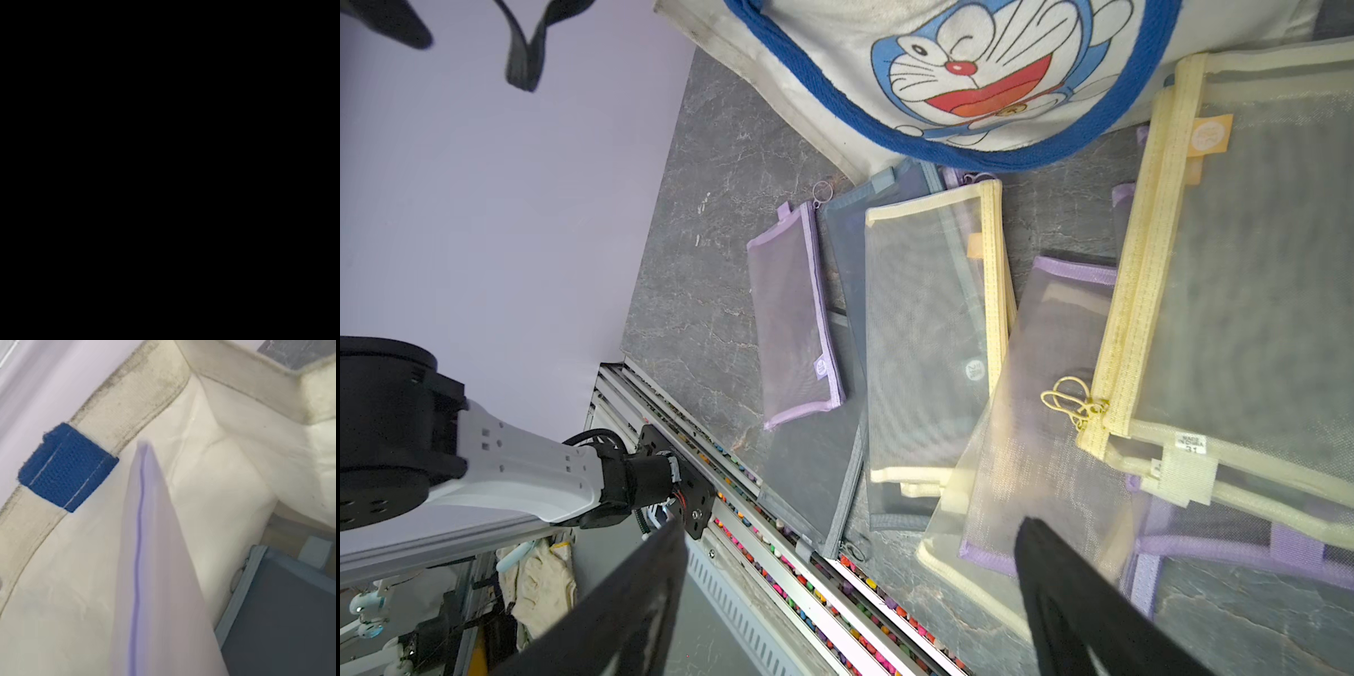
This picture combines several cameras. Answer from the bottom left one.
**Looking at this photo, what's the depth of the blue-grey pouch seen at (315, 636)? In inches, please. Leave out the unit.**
10.9

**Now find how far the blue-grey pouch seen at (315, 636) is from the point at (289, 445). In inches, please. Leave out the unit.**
6.9

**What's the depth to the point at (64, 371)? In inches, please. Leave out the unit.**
11.7

